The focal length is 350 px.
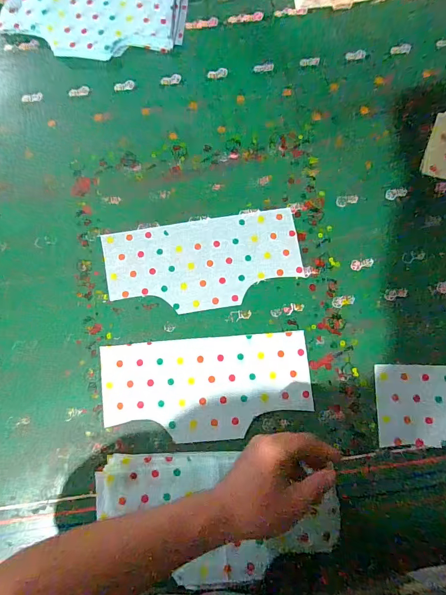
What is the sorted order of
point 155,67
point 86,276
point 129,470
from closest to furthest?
point 129,470, point 86,276, point 155,67

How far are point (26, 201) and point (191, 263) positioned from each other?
27.8 cm

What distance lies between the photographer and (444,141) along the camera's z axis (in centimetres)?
57.3

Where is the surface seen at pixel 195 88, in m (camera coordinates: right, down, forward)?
(-0.047, -0.345, 0.583)

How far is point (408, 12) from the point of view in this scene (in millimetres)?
644

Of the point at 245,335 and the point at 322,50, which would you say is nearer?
the point at 245,335

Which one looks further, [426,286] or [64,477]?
[426,286]

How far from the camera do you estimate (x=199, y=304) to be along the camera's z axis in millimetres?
493

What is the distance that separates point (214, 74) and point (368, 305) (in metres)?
0.45

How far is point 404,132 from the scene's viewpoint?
0.58m

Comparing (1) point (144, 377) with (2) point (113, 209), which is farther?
(2) point (113, 209)

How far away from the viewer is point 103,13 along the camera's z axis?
0.58 meters

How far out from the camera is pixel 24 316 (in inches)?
18.96

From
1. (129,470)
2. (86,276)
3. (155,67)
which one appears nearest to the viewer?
(129,470)

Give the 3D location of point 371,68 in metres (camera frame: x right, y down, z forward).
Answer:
(0.245, -0.381, 0.607)

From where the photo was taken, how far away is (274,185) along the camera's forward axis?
1.785 feet

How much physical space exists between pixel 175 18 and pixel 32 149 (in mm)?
328

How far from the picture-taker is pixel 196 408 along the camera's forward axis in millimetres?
461

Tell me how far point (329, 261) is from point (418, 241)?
139 mm

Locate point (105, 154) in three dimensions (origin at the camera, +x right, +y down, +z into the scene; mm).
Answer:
(-187, -225, 545)

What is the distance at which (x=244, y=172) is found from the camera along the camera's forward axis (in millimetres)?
549

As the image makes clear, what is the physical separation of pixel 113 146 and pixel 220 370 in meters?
0.39

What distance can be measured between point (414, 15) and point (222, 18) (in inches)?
13.29
